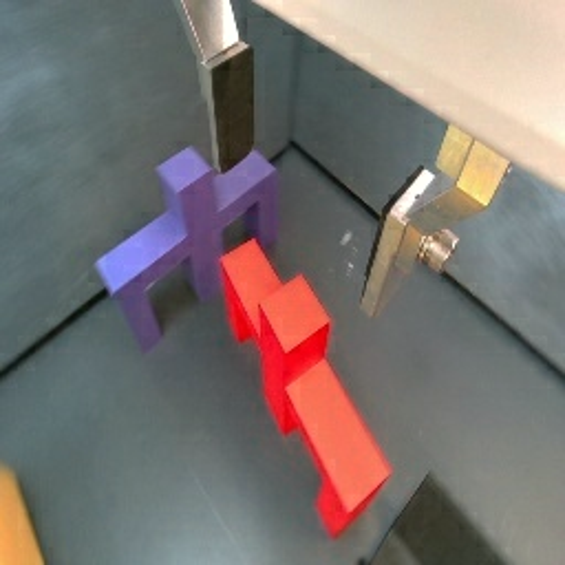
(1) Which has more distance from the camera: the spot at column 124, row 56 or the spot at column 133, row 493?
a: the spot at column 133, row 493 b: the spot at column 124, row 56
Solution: b
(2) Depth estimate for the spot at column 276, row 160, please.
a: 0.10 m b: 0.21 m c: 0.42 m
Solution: c
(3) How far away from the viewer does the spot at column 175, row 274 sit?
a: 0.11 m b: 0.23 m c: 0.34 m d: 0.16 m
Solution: c
